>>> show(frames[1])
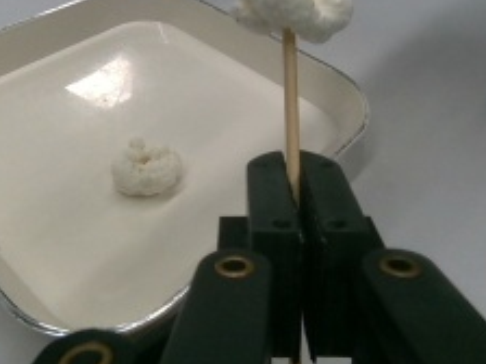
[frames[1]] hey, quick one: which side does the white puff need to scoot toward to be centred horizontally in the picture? right
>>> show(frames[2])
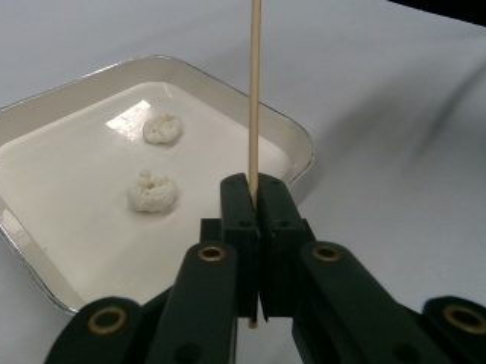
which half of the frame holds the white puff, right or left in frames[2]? left
